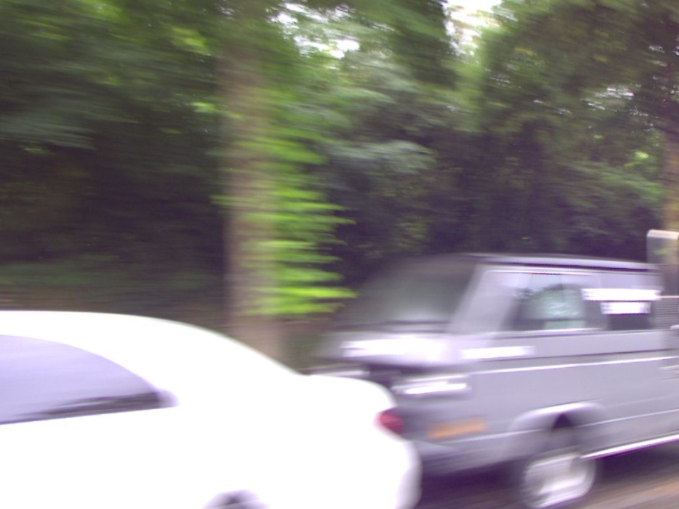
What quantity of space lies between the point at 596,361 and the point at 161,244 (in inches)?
403

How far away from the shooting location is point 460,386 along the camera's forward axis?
4.55 meters

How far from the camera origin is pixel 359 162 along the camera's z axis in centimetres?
1320

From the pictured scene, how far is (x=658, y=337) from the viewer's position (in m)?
5.56

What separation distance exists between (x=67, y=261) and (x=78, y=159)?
2181mm

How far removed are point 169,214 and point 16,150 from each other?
3.05 m

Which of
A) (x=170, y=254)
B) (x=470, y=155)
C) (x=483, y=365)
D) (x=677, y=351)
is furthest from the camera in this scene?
(x=470, y=155)

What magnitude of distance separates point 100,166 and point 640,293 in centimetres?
1066

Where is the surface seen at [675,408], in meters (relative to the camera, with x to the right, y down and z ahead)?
(2.88, 1.27, 5.65)

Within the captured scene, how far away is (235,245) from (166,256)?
144 cm

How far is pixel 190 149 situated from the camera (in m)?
12.5

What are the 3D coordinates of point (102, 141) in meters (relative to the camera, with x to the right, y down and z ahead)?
(-4.05, -1.87, 13.42)

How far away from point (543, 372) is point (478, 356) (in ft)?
1.97

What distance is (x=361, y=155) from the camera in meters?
12.8

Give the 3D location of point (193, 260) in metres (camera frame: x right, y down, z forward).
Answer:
(-2.78, 0.14, 14.54)

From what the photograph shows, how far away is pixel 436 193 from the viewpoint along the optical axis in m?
15.1

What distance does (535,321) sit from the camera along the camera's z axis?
5.62 metres

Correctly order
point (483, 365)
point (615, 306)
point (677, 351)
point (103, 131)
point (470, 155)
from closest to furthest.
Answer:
point (483, 365), point (615, 306), point (677, 351), point (103, 131), point (470, 155)

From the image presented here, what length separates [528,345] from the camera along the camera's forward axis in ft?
15.8

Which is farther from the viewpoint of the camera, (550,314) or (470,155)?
(470,155)

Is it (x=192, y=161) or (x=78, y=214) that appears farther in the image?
(x=78, y=214)

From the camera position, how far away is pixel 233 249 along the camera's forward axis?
14.4 metres

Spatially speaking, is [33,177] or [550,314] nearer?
[550,314]
